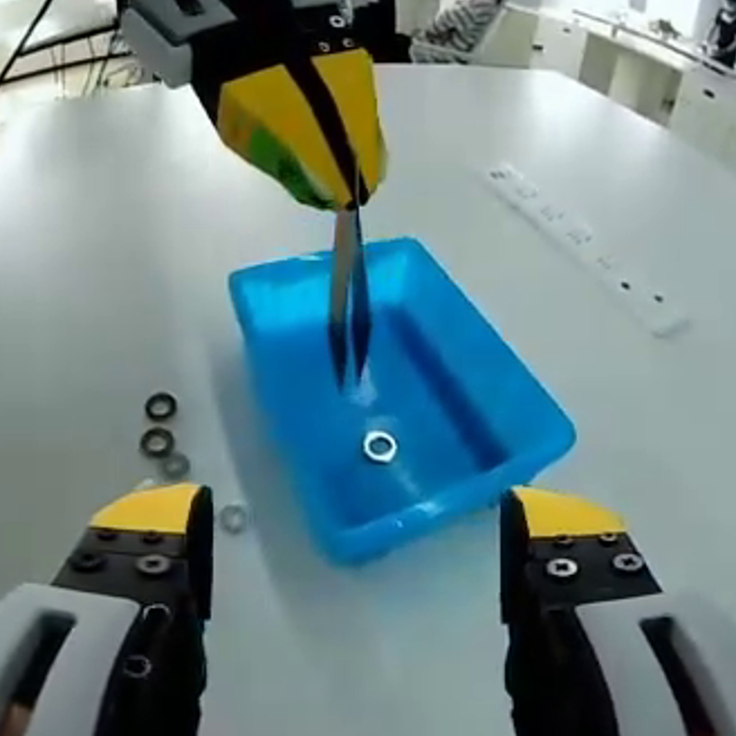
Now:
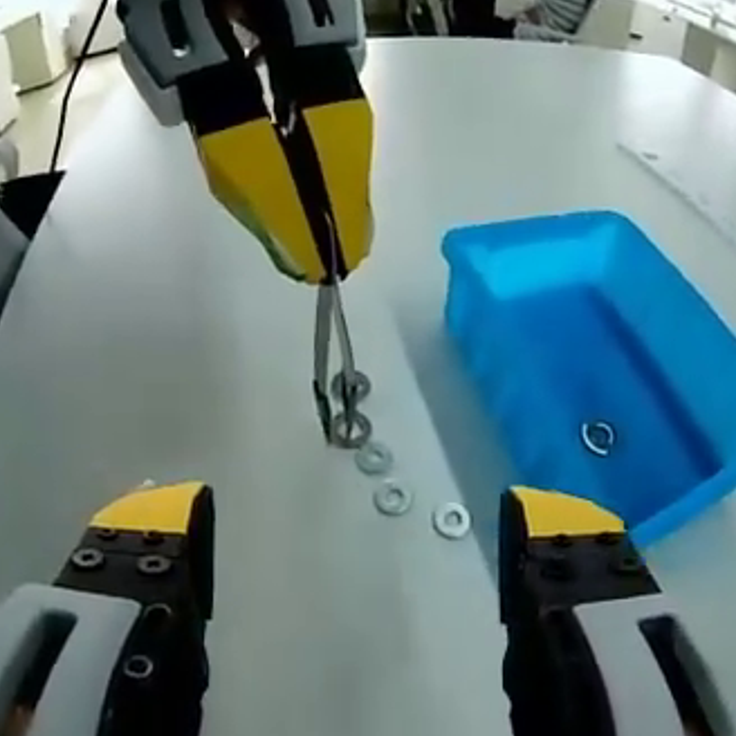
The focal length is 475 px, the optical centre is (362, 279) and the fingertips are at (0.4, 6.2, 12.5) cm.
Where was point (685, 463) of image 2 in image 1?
[472, 468]
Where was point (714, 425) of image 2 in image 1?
[502, 432]
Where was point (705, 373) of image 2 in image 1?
[489, 385]
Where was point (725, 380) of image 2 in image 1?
[508, 387]
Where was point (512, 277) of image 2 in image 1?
[299, 308]
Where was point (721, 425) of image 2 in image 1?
[508, 432]
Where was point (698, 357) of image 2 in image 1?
[482, 370]
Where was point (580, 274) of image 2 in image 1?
[379, 299]
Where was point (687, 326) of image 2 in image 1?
[472, 340]
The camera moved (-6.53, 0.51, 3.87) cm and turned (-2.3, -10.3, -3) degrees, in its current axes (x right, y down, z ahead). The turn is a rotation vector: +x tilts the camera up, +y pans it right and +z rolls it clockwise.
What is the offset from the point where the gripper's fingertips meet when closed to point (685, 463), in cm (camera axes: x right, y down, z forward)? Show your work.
Same point in image 1: (472, 468)
Lens distortion: too large to triangulate
Estimated depth ≈ 18.1 cm
Right of the camera ≈ 15.9 cm
Down from the camera ≈ 9.0 cm
Offset = (right, down, depth) - fingertips = (15.9, 9.0, 18.1) - (0.4, 6.2, 12.5) = (15.5, 2.8, 5.6) cm
If I closed now, would that point be between the fingertips? no
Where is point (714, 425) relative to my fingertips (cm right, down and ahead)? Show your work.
Same point in image 1: (502, 432)
Lens distortion: too large to triangulate
Estimated depth ≈ 18.2 cm
Right of the camera ≈ 17.7 cm
Down from the camera ≈ 7.3 cm
Offset = (right, down, depth) - fingertips = (17.7, 7.3, 18.2) - (0.4, 6.2, 12.5) = (17.3, 1.1, 5.7) cm
If I closed now, would that point be between the fingertips? no
